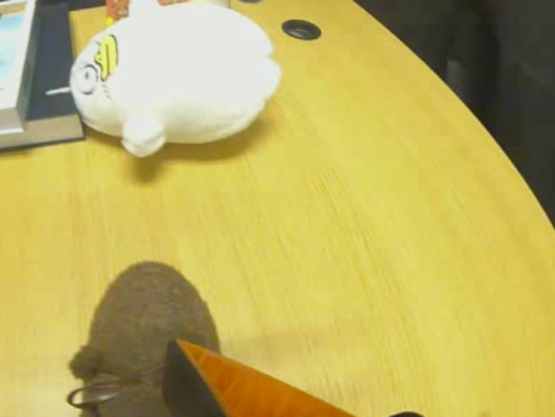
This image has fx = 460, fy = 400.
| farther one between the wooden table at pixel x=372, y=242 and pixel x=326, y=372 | the wooden table at pixel x=372, y=242 |
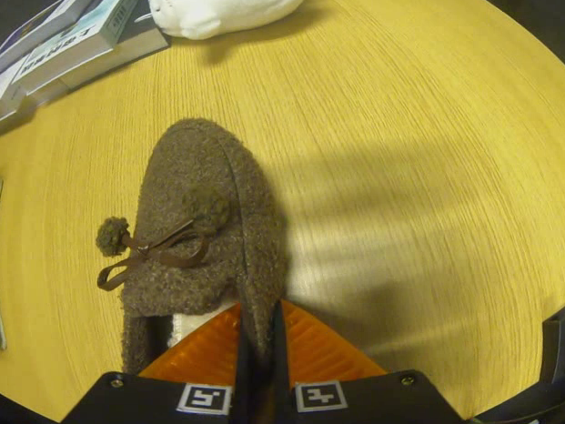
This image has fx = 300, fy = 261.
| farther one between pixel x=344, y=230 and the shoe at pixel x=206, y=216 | pixel x=344, y=230 |
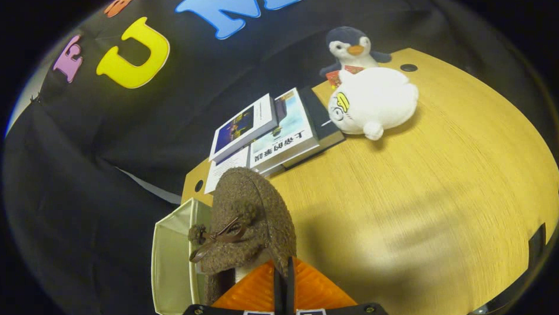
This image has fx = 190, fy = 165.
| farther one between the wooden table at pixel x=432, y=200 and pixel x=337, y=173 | pixel x=337, y=173 |
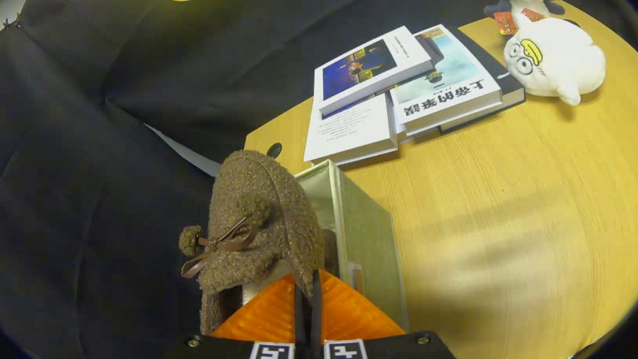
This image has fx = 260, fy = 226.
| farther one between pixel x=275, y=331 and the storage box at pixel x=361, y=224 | the storage box at pixel x=361, y=224 |
